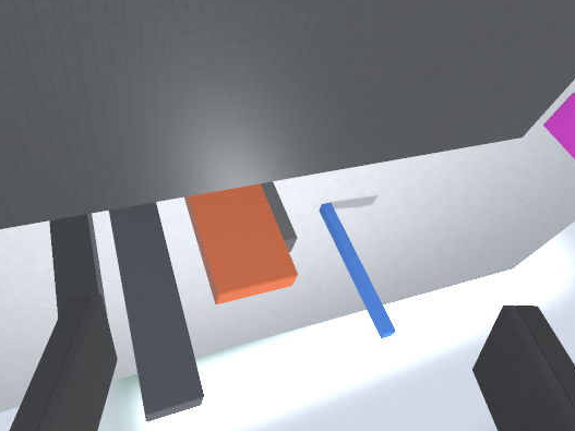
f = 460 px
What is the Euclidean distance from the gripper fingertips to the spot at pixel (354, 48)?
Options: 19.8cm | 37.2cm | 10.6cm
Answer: 37.2cm
